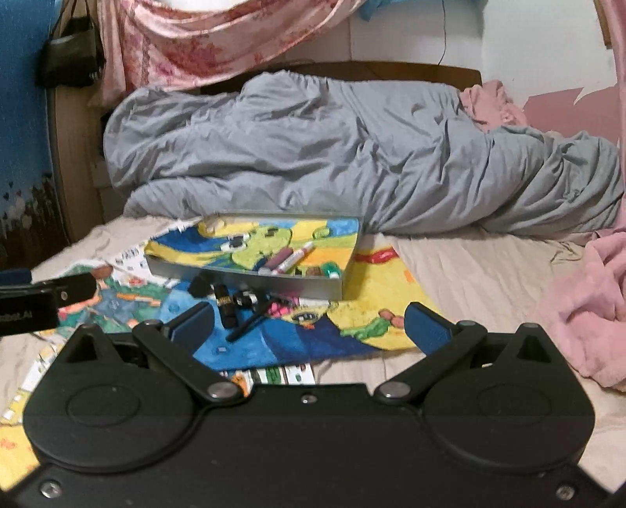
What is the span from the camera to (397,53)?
47.66 inches

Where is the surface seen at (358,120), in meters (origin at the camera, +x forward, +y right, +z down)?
(0.744, 0.132, -0.317)

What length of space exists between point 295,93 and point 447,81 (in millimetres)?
881

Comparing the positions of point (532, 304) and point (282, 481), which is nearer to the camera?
point (282, 481)

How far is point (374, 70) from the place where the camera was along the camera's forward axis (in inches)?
48.20

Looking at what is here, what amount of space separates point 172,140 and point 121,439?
894mm

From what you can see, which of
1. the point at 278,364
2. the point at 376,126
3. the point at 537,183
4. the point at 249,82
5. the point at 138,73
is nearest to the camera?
the point at 278,364

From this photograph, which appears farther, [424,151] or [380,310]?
[424,151]

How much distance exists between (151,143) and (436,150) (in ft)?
2.693

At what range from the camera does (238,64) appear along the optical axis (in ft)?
3.792

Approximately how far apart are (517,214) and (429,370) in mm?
593

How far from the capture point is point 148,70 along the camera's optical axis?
1081 millimetres

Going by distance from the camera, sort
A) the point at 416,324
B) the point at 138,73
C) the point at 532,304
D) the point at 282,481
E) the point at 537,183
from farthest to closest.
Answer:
the point at 138,73 → the point at 537,183 → the point at 532,304 → the point at 416,324 → the point at 282,481

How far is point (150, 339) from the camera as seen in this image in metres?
0.073

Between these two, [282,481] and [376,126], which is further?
[376,126]

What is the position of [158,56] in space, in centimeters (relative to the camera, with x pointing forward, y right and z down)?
(108.2, -74.8, -88.6)

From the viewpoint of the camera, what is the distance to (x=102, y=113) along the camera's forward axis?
3.598ft

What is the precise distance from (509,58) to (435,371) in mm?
1502

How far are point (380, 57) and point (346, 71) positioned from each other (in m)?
0.203

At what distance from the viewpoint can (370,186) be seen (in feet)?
1.920

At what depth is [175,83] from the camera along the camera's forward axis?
1.126 m

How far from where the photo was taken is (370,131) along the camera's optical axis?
2.366 feet

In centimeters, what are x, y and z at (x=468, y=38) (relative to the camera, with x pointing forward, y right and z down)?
(111.0, 84.8, -106.0)
